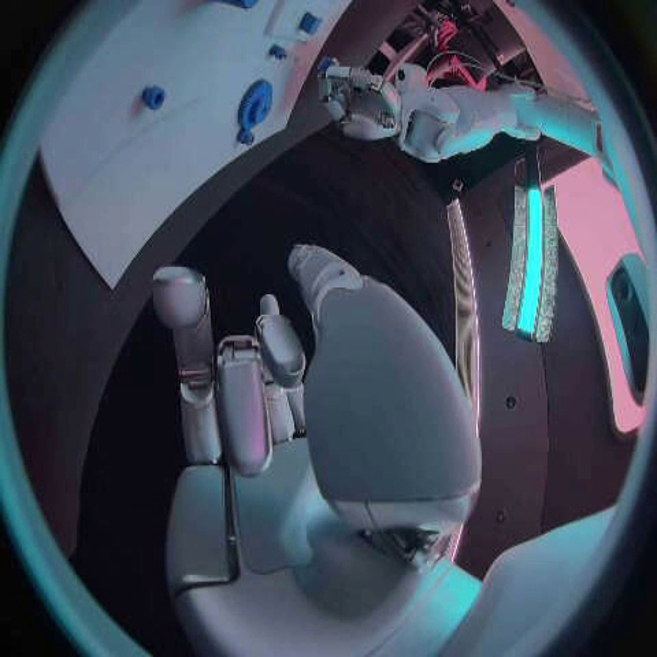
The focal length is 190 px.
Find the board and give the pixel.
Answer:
(163, 138)

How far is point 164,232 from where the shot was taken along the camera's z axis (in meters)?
0.187

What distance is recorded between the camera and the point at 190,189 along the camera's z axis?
0.185m

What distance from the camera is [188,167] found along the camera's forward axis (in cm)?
15.3

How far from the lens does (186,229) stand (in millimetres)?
240

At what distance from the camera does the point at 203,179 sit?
0.648ft

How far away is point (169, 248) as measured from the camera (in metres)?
0.216
